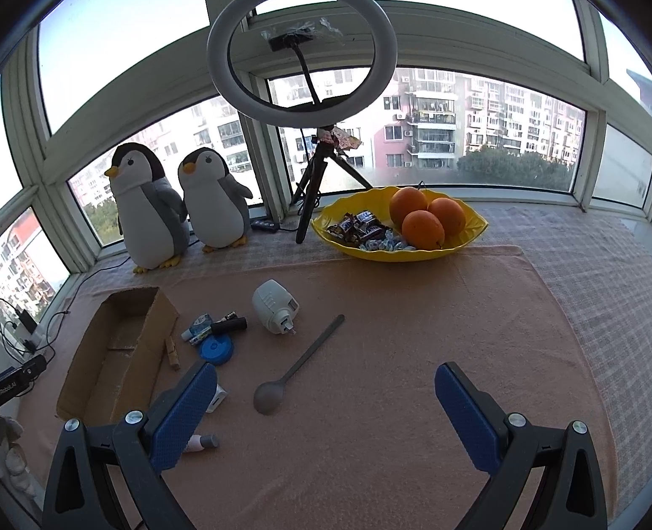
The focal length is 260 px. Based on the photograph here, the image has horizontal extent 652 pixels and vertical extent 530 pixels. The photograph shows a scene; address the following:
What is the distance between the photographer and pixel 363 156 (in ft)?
1.74

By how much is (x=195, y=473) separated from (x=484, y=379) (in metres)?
0.35

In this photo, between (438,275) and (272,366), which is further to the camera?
(438,275)

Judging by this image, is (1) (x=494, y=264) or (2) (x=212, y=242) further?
(2) (x=212, y=242)

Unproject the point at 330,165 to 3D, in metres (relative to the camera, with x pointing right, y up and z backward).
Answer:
(0.009, 0.223, -0.554)

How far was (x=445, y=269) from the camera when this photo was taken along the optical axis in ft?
1.25

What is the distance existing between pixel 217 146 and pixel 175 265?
28.0cm

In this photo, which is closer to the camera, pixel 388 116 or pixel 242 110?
pixel 242 110

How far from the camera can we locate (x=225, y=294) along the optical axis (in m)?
0.41

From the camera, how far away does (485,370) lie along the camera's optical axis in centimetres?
24.5

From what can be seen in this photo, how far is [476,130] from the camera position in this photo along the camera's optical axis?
1.545 ft

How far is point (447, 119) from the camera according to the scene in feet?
1.52

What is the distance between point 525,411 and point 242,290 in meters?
0.44

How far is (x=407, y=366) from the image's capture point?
0.27m

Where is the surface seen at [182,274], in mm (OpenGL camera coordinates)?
(-296, -15, -482)

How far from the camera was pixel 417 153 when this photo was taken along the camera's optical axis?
1.711ft

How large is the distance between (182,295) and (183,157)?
12.70 inches

